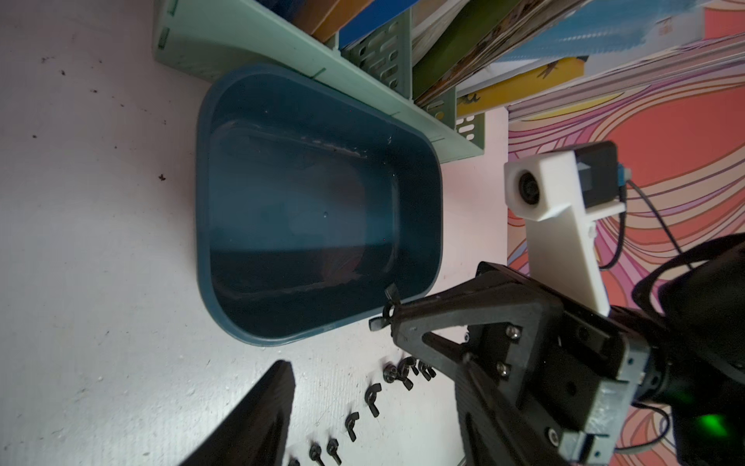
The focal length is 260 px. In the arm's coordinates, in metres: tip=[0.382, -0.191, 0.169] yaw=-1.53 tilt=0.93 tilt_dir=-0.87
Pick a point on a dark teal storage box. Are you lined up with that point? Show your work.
Dark teal storage box: at (319, 178)
Spot straight below the gripper: (263, 322)
Error right in the picture ≈ 0.076 m
Error up in the picture ≈ 0.104 m
Picture right, in the arm's axes = (cos(yaw), sin(yaw)) = (cos(-1.53), sin(-1.53)) = (0.041, -0.999)
Picture up, in the arm's axes = (-sin(yaw), cos(yaw)) = (0.999, 0.041)
Move = error right * picture right + error up * picture up = 0.076 * (0.041, -0.999) + 0.104 * (0.999, 0.041) = (0.107, -0.072) m
Goal = tip + move = (0.382, -0.191) + (0.107, -0.072) = (0.489, -0.263) m
Length of the move = sqrt(0.107^2 + (-0.072)^2) = 0.129 m
Lined up (within 0.02 m)? 0.129 >= 0.02, so no
